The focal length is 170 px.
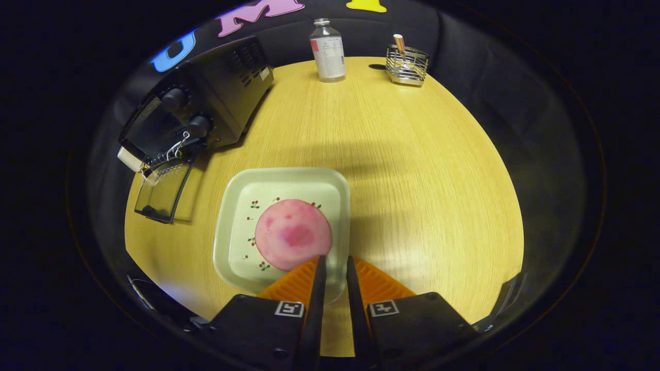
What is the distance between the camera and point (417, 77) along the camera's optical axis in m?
0.246

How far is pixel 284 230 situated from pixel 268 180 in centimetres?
7.3

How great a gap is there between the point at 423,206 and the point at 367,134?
0.128 metres

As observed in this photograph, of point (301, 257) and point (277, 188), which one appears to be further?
point (277, 188)

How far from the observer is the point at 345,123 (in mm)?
224

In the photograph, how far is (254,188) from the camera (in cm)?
19.4

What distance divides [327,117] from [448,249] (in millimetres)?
256

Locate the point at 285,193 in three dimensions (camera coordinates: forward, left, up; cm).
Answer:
(18.6, 5.5, -0.2)

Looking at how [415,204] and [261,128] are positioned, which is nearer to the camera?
[415,204]

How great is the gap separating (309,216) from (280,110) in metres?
0.232

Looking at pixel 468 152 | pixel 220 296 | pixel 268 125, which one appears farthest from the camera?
pixel 268 125

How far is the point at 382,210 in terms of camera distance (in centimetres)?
16.3

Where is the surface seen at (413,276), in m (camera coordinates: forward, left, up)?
(0.127, -0.074, -0.091)

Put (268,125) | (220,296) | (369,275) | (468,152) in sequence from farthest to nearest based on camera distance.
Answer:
(268,125), (468,152), (220,296), (369,275)

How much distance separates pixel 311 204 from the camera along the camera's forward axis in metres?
0.176

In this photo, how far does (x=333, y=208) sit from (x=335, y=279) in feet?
0.269

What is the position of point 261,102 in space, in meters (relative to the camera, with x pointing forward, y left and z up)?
(0.288, 0.156, 0.219)

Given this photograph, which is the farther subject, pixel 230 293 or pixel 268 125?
pixel 268 125

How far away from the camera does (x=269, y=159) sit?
21.1cm

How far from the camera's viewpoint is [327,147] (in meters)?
0.207

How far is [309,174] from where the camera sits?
0.598 feet

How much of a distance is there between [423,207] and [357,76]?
36.1 centimetres

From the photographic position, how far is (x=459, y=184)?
0.163 m
